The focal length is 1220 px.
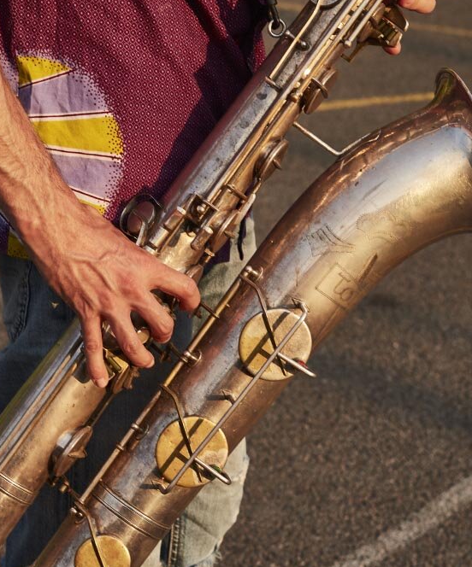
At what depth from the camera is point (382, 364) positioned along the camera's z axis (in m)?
4.25

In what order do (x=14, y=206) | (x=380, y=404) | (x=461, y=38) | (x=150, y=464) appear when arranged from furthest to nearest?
(x=461, y=38), (x=380, y=404), (x=150, y=464), (x=14, y=206)

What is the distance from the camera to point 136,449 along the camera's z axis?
6.98 ft

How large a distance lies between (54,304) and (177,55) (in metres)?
0.46

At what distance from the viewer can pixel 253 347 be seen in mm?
2156

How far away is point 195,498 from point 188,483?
23 cm

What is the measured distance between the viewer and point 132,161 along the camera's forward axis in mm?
1989

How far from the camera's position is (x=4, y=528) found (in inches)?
80.5

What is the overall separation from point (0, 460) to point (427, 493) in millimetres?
1937

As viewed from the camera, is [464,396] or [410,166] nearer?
[410,166]

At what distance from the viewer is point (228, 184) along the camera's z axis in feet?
6.78

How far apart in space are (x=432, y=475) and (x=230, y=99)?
6.44 ft

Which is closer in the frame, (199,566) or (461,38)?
(199,566)

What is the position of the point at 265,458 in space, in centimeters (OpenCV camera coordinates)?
(9, 54, 381)

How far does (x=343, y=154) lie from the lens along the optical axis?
229 centimetres

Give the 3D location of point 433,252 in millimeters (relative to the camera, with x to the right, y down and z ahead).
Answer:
(785, -126, 4928)

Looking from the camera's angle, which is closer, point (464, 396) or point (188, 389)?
point (188, 389)

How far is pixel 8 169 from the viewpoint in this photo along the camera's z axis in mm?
1768

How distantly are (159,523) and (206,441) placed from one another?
0.17 m

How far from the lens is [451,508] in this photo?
3624 mm

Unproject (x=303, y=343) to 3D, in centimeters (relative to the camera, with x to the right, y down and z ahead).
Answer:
(12, 11, 217)

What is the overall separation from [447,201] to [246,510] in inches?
60.2

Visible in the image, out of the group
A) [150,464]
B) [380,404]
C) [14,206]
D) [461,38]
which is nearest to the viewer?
[14,206]
